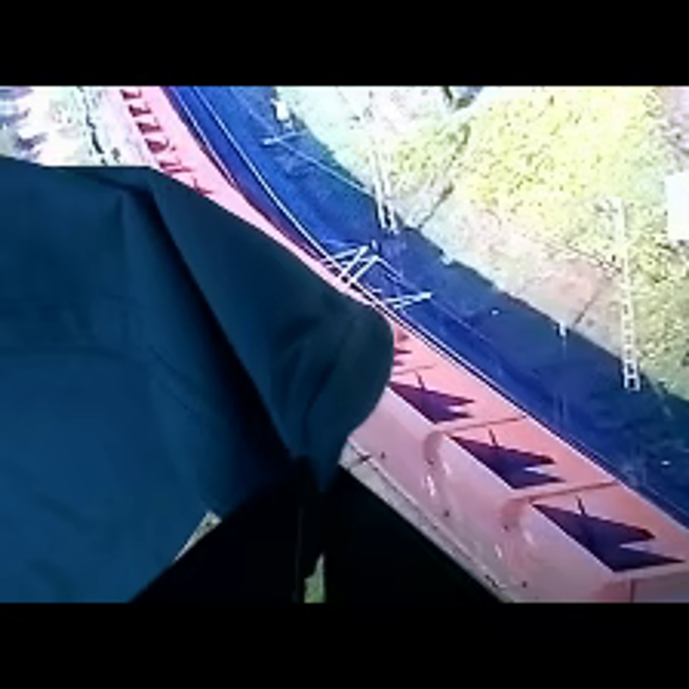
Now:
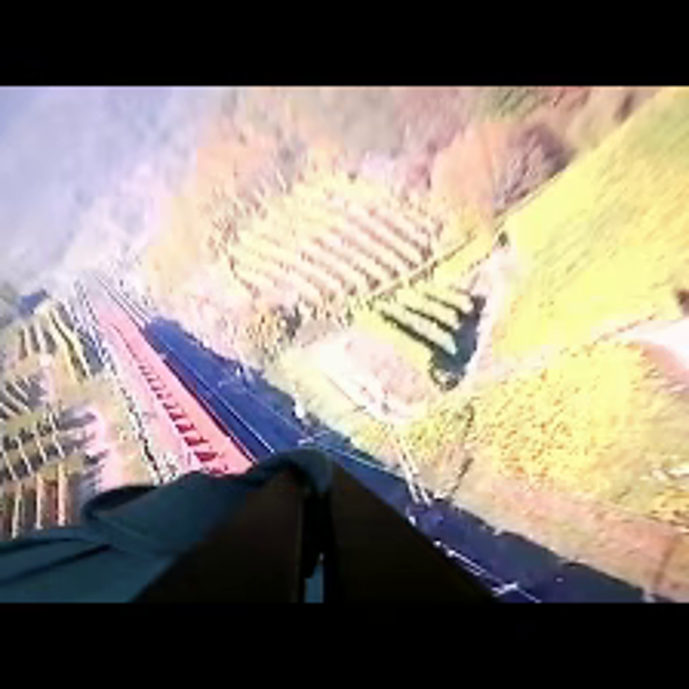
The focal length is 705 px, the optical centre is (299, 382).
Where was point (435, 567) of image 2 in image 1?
on the gripper
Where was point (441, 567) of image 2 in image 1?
on the gripper
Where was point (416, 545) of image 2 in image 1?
on the gripper
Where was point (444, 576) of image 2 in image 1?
on the gripper
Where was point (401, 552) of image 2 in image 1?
on the gripper
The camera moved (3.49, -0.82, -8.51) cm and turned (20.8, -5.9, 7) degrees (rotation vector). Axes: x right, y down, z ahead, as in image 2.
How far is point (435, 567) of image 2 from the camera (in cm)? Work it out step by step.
In image 1: it moves with the camera, so can't triangulate
Estimated depth ≈ 13.2 cm
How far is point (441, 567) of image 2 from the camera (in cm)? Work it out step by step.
In image 1: it moves with the camera, so can't triangulate
Estimated depth ≈ 13.2 cm
